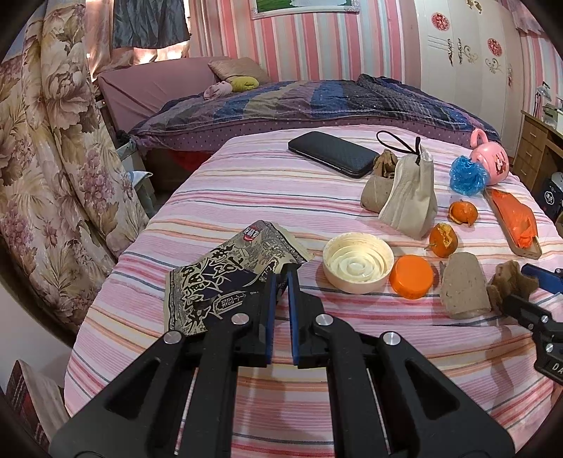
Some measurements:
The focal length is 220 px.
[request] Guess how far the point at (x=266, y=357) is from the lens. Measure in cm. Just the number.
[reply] 6.4
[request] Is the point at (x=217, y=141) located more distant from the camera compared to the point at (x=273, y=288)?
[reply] yes
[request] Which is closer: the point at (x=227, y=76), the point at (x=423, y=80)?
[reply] point at (x=423, y=80)
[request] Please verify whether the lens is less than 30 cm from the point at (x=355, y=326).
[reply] yes
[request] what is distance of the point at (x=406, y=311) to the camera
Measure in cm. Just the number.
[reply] 14.0
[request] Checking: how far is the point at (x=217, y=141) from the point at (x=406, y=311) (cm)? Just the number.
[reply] 103.7
